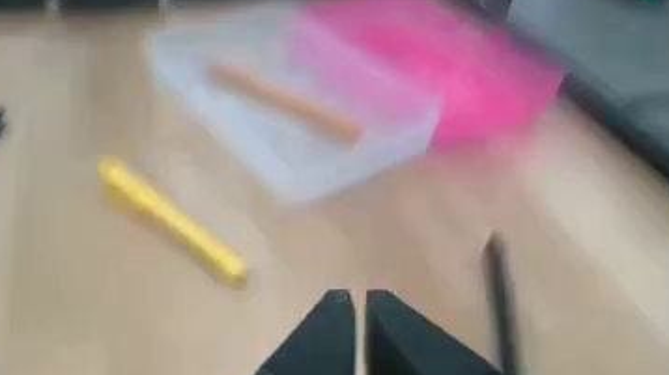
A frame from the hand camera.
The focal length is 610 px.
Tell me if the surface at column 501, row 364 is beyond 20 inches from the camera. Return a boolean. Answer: False
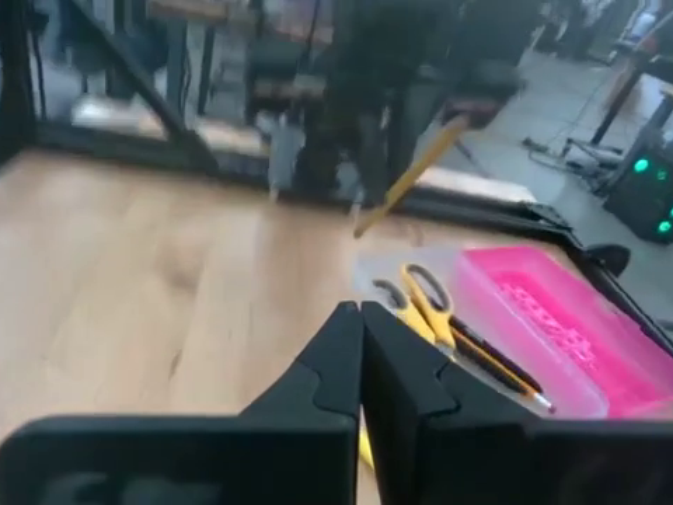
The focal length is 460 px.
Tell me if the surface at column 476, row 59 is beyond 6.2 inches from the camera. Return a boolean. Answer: True
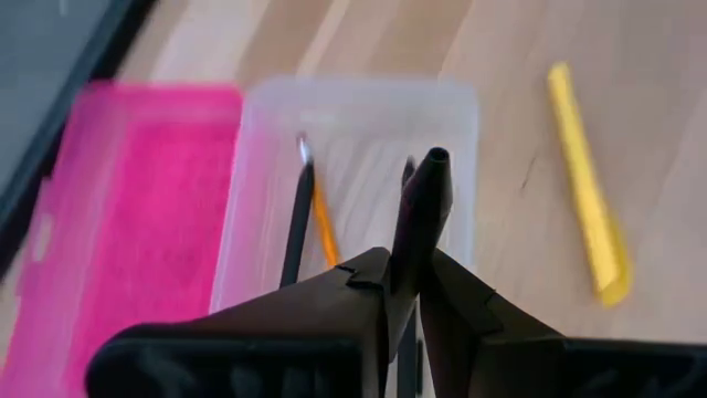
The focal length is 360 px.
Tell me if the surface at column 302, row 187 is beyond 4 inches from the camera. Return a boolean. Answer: True
